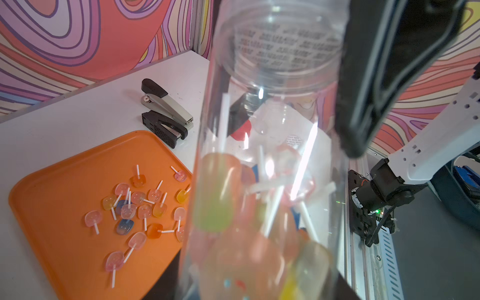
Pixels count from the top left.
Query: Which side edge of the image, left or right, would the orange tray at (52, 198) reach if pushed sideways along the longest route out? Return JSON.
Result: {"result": "right"}
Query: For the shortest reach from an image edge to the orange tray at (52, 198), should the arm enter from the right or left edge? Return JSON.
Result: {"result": "left"}
